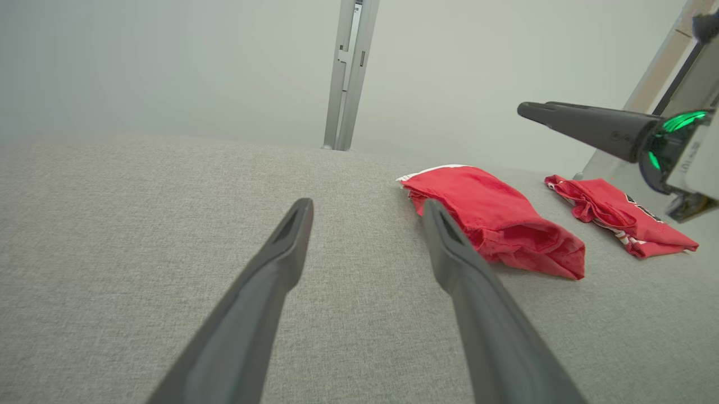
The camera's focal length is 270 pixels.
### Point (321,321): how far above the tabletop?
0.0 inches

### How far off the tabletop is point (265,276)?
5.4 inches

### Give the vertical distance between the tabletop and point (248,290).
5.4 inches

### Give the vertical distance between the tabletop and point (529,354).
5.8 inches

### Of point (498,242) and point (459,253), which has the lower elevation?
point (498,242)

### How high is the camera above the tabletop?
7.8 inches

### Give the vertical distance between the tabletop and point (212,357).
5.4 inches

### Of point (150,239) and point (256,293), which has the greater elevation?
point (256,293)

